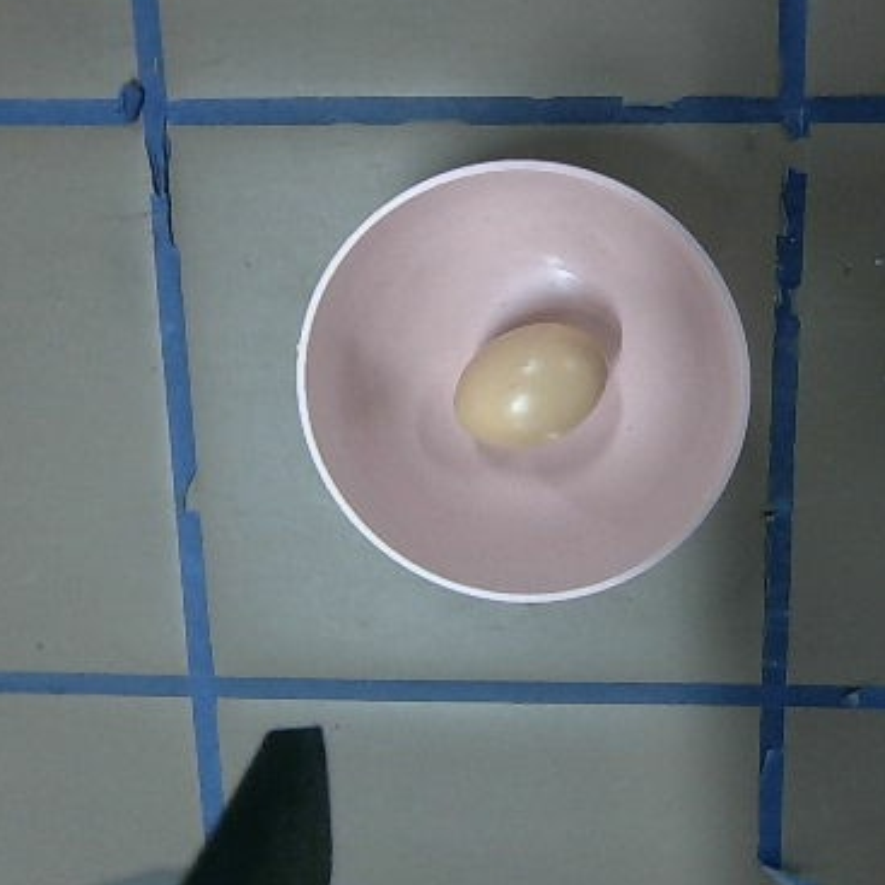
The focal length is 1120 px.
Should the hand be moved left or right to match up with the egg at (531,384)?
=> left
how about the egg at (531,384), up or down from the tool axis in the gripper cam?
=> up
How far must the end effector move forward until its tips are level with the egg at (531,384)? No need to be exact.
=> 0.24 m
